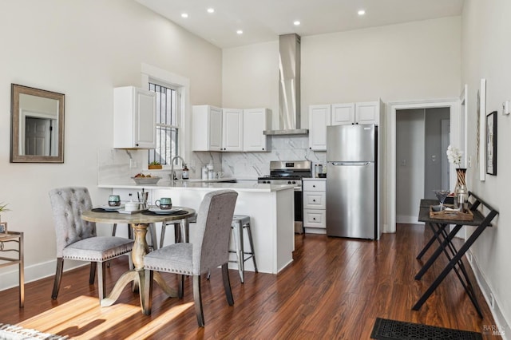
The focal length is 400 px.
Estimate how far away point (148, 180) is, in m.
4.742
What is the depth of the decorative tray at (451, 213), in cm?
308.3
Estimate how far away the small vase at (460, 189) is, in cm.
371.7
